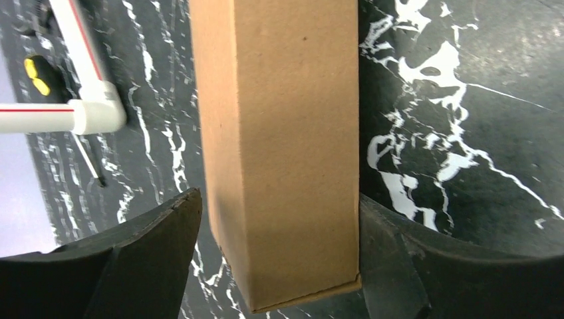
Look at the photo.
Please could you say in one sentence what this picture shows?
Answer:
The picture shows a close-up of a brown, box-shaped object between the black fingers of a gripper, above a black marble-patterned surface.
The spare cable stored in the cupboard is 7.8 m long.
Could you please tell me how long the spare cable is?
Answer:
7.8 m
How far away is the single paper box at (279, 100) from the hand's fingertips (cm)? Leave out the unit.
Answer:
5.9
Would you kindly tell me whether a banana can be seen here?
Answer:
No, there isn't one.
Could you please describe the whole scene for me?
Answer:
A plain brown, box-like object stands between two black gripper fingers over a black surface with white, marble-like veins. Toward the upper left there is a white angled piece with a red stripe, along with a small yellow and black item and a thin dark stick-like object. The far left edge shows a pale, blurry area beyond the dark surface.
